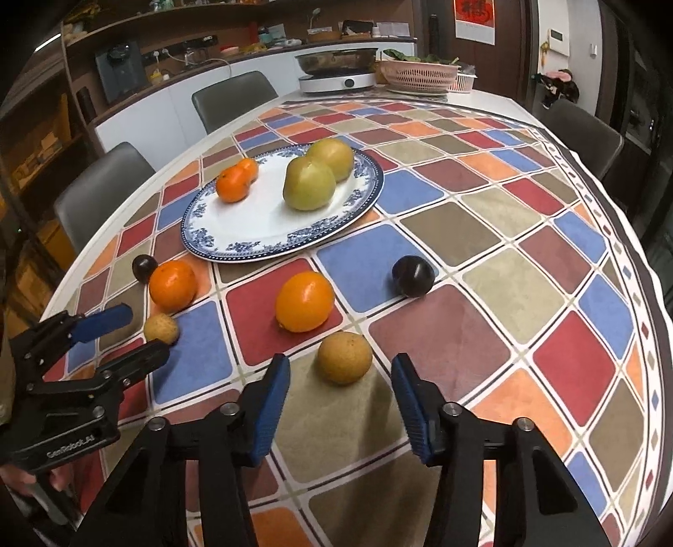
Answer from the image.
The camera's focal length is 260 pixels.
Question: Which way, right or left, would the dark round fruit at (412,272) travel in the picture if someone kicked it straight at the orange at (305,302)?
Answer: left

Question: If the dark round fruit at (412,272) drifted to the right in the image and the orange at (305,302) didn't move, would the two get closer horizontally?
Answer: no

